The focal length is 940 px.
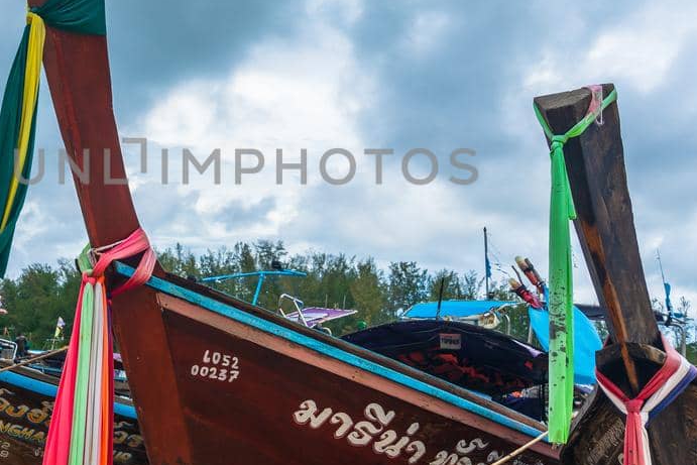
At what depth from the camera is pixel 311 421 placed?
5979mm

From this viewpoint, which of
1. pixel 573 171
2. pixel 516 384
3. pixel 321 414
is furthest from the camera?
pixel 516 384

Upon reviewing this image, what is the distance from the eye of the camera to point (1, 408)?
28.8 ft

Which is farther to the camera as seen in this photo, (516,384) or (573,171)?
(516,384)

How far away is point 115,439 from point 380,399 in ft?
14.1

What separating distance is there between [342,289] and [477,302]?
3340cm

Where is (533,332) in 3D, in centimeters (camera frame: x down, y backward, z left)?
(105, -1048, -194)

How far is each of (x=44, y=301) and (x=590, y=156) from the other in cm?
4562

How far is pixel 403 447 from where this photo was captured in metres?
6.37

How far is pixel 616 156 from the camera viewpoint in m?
5.13

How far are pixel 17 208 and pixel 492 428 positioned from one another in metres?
3.52

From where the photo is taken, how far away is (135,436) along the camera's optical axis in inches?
377

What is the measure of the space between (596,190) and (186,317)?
7.93ft

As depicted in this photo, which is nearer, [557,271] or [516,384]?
[557,271]

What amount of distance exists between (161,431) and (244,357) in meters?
0.67

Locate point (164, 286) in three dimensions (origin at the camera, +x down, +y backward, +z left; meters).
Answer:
(0.32, -5.54, 1.10)

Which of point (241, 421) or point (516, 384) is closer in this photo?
point (241, 421)

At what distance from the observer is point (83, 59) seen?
5.16 meters

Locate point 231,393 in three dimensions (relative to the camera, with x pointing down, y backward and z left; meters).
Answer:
(0.97, -5.75, 0.72)

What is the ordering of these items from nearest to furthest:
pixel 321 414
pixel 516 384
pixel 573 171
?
pixel 573 171 < pixel 321 414 < pixel 516 384

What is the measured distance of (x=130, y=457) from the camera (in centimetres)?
963

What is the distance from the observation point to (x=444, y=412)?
6457 millimetres

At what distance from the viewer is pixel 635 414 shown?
17.6 feet
